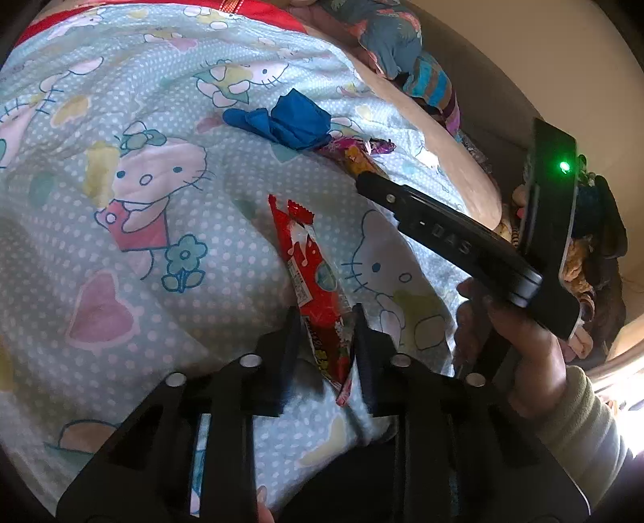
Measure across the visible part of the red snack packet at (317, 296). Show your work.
True size ≈ 2.2 cm
Edge pixels: (298, 302), (341, 289)
Size in the image = sqrt((341 - 298)^2 + (302 - 289)^2) = 45 px
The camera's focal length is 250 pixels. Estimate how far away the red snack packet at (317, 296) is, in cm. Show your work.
Distance from the camera = focal length * true size / size in the image = 250 * 2.2 / 45 = 12.2 cm
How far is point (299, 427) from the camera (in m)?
0.087
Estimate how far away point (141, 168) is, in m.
0.111
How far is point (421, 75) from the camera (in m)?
0.810
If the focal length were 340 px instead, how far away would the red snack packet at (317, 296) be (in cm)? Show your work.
Distance from the camera = focal length * true size / size in the image = 340 * 2.2 / 45 = 16.6 cm
